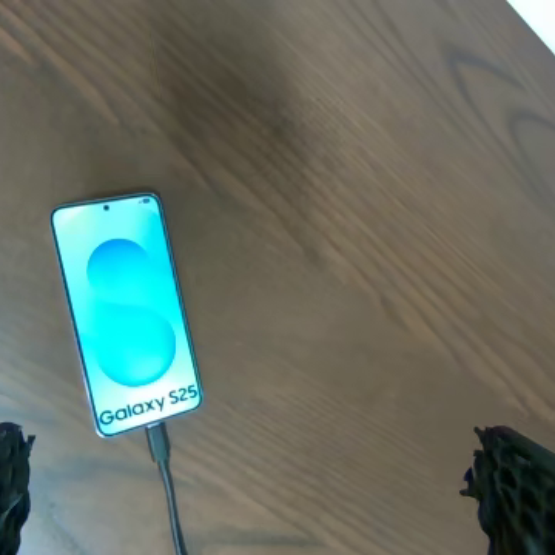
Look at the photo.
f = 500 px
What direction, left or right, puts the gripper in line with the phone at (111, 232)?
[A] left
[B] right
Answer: A
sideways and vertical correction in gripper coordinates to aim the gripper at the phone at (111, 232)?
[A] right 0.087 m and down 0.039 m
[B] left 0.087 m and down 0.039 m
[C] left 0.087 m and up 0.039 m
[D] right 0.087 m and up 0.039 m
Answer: B
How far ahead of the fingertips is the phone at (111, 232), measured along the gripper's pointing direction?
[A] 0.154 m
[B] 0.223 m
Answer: B
